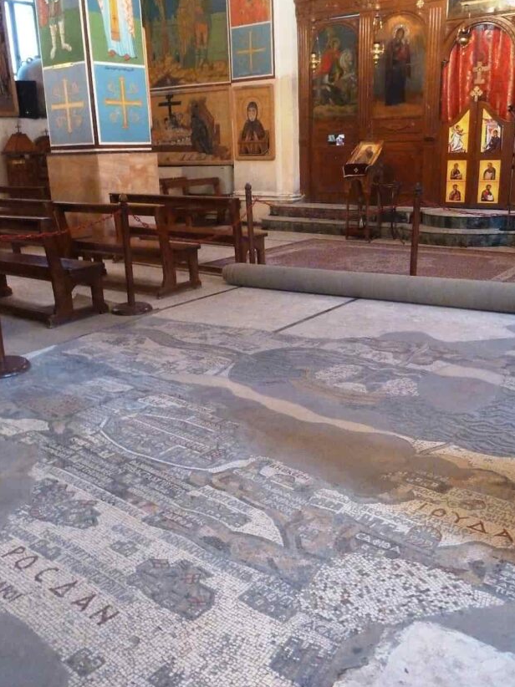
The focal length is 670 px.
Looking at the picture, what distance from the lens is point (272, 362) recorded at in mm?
4993

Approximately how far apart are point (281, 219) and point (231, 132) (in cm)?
269

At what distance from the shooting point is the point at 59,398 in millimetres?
4394

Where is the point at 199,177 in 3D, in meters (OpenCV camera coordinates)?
(-1.25, -3.58, 14.55)

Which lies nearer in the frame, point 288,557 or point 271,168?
point 288,557

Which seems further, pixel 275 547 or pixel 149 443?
pixel 149 443

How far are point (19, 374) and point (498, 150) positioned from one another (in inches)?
359

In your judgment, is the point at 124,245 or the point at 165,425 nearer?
the point at 165,425

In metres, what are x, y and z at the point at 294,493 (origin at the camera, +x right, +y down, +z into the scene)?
(0.17, 0.69, 3.07)

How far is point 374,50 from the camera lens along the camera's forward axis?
460 inches

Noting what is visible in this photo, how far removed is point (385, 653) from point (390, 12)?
1198 cm

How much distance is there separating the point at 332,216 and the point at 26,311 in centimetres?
710

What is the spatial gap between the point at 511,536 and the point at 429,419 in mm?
1241

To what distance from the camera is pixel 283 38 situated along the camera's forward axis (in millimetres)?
12955

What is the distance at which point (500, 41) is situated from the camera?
1083cm

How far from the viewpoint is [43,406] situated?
4.26 meters

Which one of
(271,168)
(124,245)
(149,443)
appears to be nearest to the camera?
(149,443)

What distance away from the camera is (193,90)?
47.3ft

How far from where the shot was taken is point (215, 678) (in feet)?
6.58

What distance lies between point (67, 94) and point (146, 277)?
136 inches

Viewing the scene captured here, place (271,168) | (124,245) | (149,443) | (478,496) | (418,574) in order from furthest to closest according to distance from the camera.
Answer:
(271,168), (124,245), (149,443), (478,496), (418,574)

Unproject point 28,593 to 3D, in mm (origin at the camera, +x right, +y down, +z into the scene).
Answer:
(-833, 910, 2447)

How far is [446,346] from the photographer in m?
5.19
